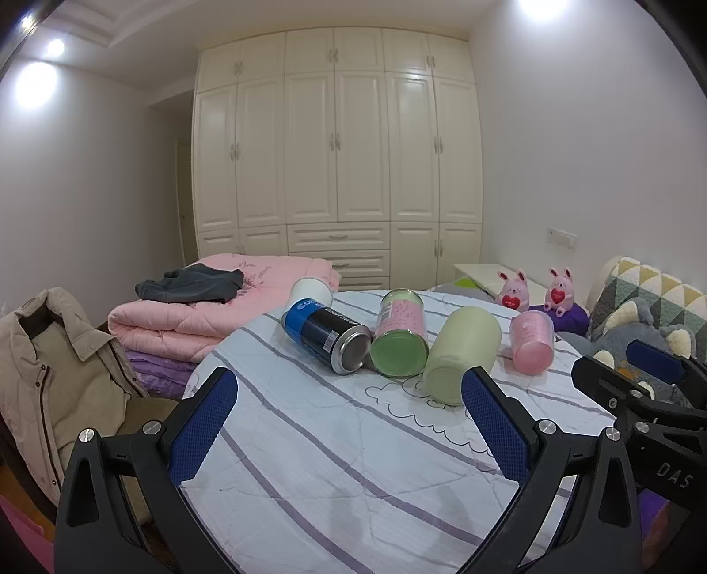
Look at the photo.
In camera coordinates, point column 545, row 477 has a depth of 45mm.
